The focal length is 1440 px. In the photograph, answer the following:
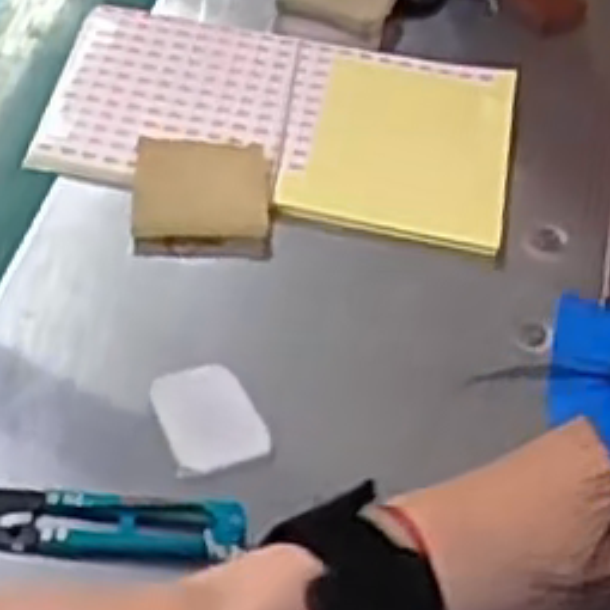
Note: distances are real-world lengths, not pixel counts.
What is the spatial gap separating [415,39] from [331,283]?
0.508ft

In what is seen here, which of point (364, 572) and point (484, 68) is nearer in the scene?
point (364, 572)

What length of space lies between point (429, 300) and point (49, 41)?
0.242 metres

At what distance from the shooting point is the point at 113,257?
60.0cm

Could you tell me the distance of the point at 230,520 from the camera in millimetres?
504

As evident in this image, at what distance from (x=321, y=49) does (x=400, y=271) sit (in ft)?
0.447

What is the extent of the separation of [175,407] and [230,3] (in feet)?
1.010

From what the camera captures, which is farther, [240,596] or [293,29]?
[293,29]

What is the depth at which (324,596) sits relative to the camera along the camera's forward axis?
369 millimetres

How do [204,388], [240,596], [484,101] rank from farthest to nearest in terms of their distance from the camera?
[484,101] → [204,388] → [240,596]

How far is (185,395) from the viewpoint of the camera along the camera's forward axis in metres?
0.548

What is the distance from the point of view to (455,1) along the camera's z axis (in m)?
0.736

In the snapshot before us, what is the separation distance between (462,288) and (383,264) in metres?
0.036

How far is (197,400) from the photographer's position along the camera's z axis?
0.549m

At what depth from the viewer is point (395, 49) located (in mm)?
705

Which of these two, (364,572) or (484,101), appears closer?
(364,572)

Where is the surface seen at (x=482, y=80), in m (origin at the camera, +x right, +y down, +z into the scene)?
(0.086, -0.109, 0.693)

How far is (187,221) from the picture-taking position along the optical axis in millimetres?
606

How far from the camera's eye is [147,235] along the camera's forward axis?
23.73 inches

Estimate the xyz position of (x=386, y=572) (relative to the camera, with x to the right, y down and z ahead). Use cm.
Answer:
(2.1, 6.8, 37.7)

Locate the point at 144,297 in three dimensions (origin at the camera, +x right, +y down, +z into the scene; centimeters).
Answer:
(-6.7, -0.3, 60.7)

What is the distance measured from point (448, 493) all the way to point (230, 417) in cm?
16.1

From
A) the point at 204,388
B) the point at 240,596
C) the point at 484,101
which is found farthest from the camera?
the point at 484,101
